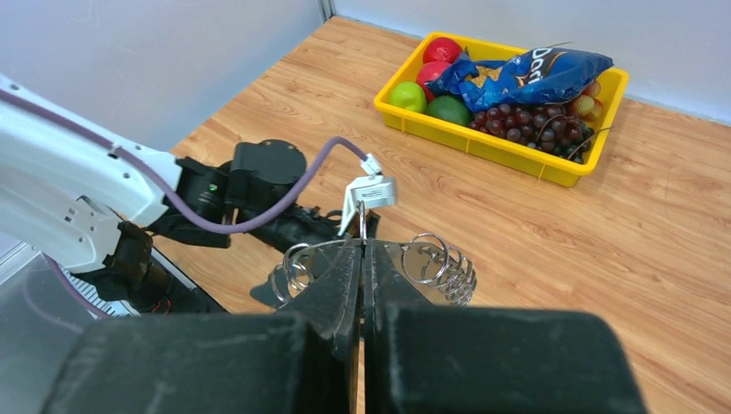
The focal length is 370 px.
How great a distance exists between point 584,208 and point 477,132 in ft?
0.65

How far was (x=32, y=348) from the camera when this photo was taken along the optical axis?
0.55 m

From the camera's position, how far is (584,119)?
2.026ft

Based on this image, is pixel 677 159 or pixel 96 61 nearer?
pixel 677 159

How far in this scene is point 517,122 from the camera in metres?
0.56

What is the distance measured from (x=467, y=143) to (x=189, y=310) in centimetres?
50.7

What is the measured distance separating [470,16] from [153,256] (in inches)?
30.08

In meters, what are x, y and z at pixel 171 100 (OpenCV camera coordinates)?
(-0.399, -0.219, 0.773)

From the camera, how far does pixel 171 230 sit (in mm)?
363

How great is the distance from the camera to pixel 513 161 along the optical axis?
597mm

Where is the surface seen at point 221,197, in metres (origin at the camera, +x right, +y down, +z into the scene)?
(-0.138, -0.007, 0.366)

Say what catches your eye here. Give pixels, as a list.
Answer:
- keyring (435, 267)

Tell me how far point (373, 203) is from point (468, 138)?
0.996ft

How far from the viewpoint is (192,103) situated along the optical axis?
2.664 feet

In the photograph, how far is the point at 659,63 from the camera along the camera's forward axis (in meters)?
0.62

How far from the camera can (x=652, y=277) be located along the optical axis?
0.49m

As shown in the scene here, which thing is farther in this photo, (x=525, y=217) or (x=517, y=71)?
(x=517, y=71)

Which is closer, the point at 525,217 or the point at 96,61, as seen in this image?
the point at 525,217
